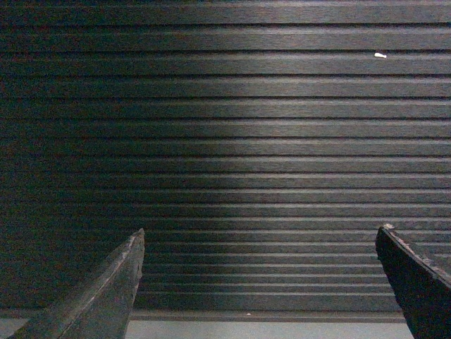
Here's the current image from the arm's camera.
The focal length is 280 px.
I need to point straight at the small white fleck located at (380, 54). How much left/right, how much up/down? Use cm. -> 13.1 cm right and 3.3 cm up
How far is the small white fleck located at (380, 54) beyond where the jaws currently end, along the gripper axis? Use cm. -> 21.9 cm
